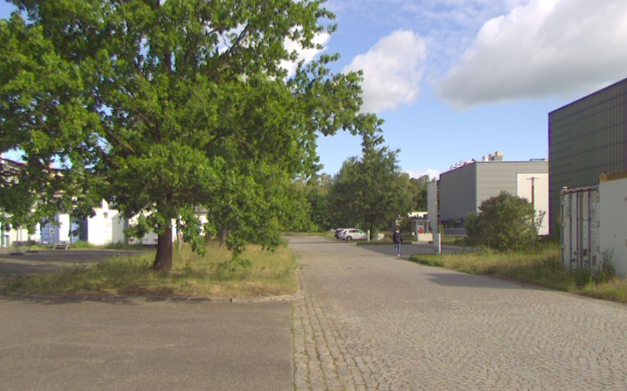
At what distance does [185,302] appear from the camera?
1265 centimetres

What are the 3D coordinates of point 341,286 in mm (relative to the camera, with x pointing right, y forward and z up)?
(723, 16862, -2373)

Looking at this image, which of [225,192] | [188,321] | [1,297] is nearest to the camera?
[188,321]

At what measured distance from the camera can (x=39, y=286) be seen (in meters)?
14.1

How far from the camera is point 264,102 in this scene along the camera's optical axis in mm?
12087

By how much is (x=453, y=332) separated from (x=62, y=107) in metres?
8.19

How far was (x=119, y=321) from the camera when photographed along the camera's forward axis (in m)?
9.71

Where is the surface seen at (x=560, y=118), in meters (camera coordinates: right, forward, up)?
(19.02, 50.66, 5.69)

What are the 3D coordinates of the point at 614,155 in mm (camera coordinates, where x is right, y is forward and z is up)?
(19435, 42506, 2430)

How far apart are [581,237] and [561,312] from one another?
8.02 meters

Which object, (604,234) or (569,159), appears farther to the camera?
(569,159)

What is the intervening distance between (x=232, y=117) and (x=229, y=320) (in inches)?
239

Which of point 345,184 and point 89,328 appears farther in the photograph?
point 345,184

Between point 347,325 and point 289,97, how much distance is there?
604 cm

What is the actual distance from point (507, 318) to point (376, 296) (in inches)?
154

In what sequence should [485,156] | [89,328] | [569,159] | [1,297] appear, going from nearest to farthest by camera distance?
[89,328] < [1,297] < [569,159] < [485,156]

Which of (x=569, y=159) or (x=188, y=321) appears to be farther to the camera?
(x=569, y=159)

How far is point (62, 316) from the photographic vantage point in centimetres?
1010

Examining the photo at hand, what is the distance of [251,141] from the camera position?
17.9m

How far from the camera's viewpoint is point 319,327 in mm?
9685

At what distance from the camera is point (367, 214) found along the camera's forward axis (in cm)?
7106

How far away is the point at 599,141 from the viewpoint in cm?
4453

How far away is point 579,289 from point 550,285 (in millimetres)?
1358
